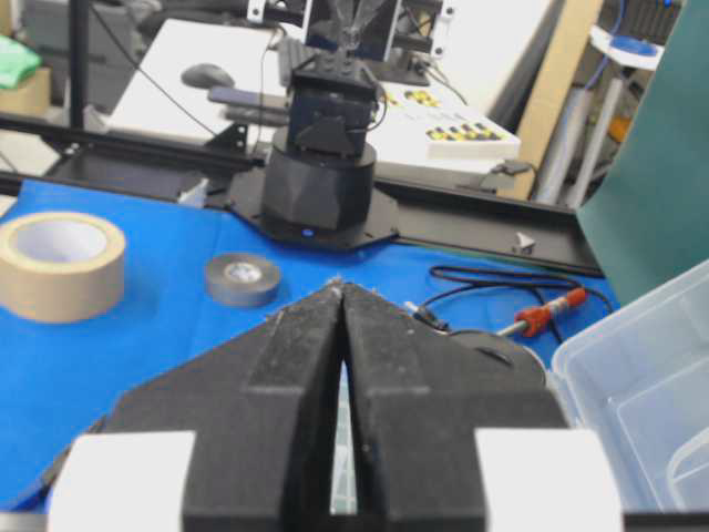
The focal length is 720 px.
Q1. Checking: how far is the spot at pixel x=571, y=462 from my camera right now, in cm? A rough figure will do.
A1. 8 centimetres

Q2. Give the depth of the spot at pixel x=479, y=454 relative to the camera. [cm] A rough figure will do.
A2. 8 centimetres

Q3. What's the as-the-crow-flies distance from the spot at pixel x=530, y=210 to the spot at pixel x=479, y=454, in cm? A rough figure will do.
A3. 84 centimetres

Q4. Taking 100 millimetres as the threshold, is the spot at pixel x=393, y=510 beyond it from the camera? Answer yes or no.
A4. no

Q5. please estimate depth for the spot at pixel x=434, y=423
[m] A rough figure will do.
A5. 0.08 metres

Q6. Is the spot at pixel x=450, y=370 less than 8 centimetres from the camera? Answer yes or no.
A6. no

